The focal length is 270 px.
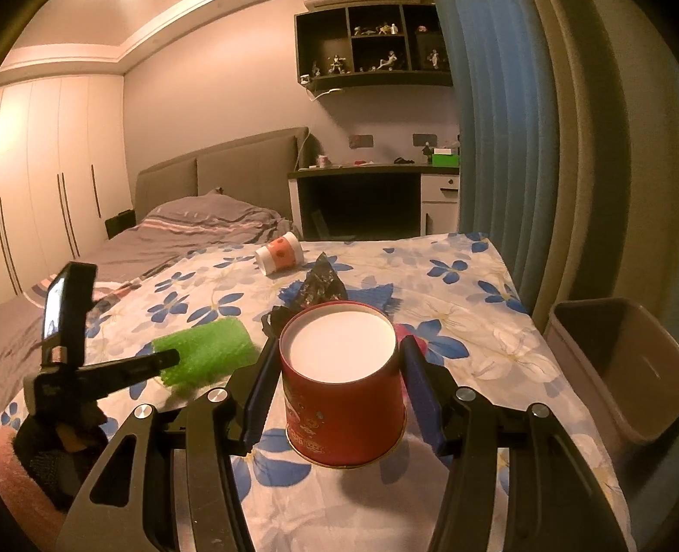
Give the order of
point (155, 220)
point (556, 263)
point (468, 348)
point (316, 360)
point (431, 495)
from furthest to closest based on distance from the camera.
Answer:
point (155, 220)
point (556, 263)
point (468, 348)
point (431, 495)
point (316, 360)

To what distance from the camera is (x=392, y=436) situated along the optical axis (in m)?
0.12

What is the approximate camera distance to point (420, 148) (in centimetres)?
174.9

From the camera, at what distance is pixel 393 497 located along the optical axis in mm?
145

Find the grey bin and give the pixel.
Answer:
(619, 364)

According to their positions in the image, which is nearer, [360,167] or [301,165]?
[360,167]

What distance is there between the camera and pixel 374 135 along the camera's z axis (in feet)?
5.82

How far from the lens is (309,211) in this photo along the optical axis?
1638mm

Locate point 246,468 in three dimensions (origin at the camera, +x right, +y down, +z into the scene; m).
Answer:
(-0.079, 0.161, 0.172)

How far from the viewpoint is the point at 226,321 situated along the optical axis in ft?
1.03

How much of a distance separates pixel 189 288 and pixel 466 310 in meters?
0.53

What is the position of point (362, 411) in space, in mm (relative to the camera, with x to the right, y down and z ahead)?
(10, 58, 105)

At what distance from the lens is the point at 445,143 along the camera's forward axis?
1692 millimetres

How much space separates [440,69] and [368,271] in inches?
66.67

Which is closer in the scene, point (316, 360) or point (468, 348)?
point (316, 360)

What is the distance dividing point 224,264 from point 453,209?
118.6cm

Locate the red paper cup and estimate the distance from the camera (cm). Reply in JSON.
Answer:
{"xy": [342, 385], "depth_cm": 9.9}

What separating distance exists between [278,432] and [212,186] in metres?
2.07

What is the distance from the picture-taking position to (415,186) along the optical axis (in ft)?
4.55
